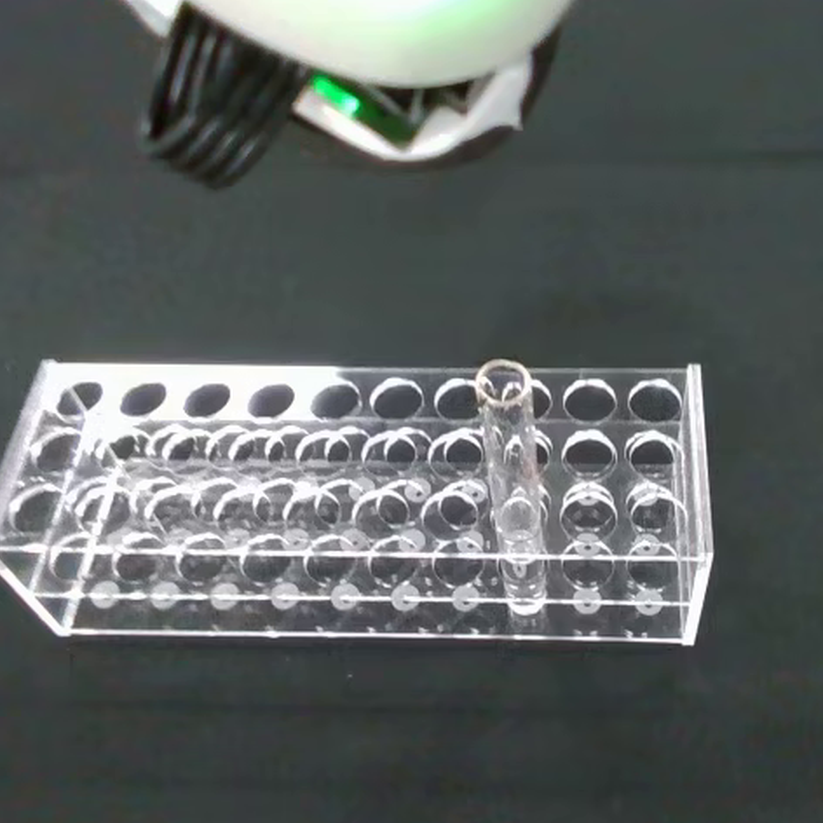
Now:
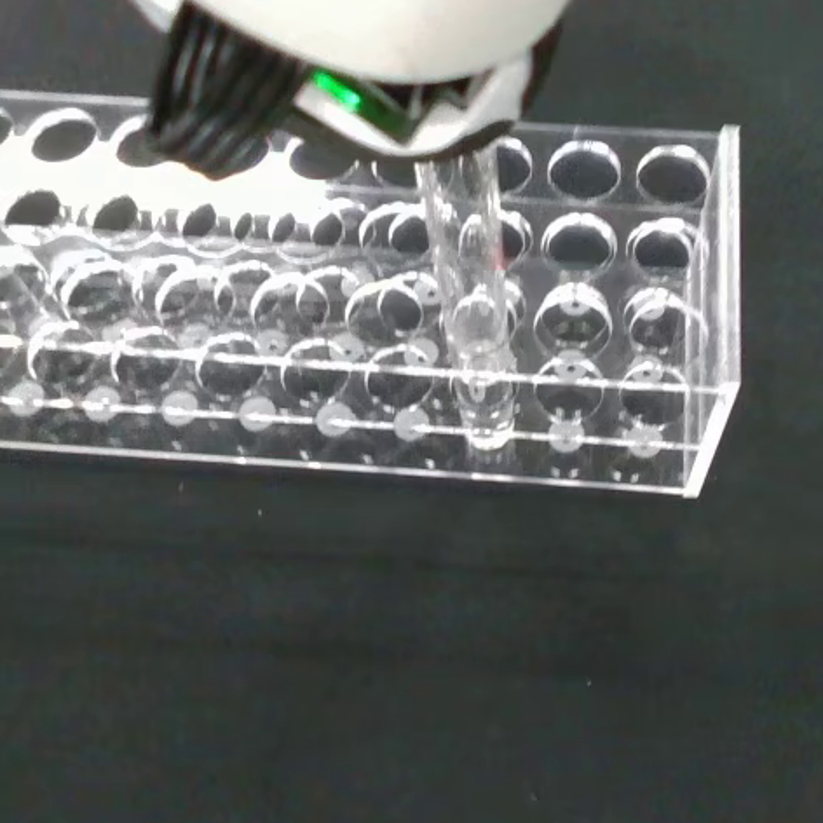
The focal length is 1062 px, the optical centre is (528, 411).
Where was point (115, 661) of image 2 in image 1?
[242, 802]
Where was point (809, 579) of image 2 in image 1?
[785, 706]
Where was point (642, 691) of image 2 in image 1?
[660, 803]
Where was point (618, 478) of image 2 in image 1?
[629, 634]
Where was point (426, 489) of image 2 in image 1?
[478, 649]
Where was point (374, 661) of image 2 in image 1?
[445, 791]
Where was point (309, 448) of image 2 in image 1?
[386, 621]
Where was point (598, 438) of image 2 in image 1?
[612, 600]
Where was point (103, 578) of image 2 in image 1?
[228, 735]
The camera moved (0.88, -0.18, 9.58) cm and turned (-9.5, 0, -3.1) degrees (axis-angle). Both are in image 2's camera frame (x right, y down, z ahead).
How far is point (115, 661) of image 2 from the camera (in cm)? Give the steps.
In image 1: (242, 802)
Lens distortion: small
With the camera's turn undone = (242, 802) rotated by (9.5, 0, 3.1) degrees = (239, 597)
Parallax in x = 239 - 115 = 124 px
Pixels from centre = 239 - 528 = -289 px
Depth = (focal length * move right - pixels from centre * move ahead) / parallax = (1062 * 0.88 - (-289) * 9.58) / 124 = (934.56 - (-2768.62)) / 124 = 3703.18 / 124 = 29.9 cm
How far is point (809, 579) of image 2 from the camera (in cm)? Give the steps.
In image 1: (785, 706)
Lens distortion: small
With the camera's turn undone = (785, 706) rotated by (9.5, 0, 3.1) degrees = (766, 536)
Parallax in x = 766 - 809 = -43 px
Pixels from centre = 766 - 528 = 238 px
Depth = (focal length * move right - pixels from centre * move ahead) / parallax = (1062 * 0.88 - 238 * 9.58) / (-43) = (934.56 - 2280.04) / (-43) = -1345.48 / (-43) = 31.3 cm
